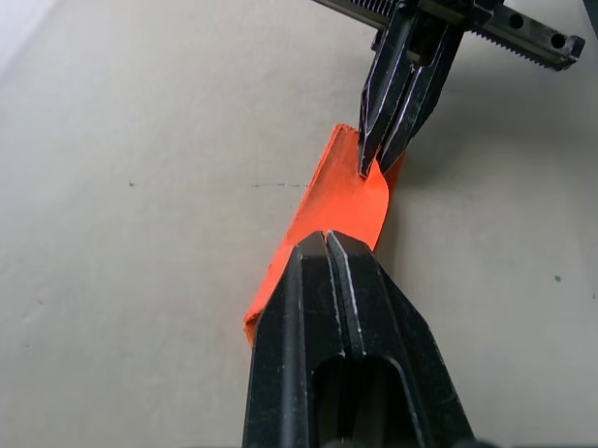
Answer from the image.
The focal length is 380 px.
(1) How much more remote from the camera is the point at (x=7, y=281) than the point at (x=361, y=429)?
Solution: About 7.6 cm.
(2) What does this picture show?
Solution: Two black robot grippers are at a bright orange, thin folded piece of material on a pale, plain surface.
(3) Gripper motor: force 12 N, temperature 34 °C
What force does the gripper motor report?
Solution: 12 N
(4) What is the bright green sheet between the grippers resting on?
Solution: The sheet is orange, not green, and it rests on a pale surface.
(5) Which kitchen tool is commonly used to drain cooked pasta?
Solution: A colander
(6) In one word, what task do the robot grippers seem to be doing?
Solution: Folding
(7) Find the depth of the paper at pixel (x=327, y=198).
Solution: About 16.6 cm.
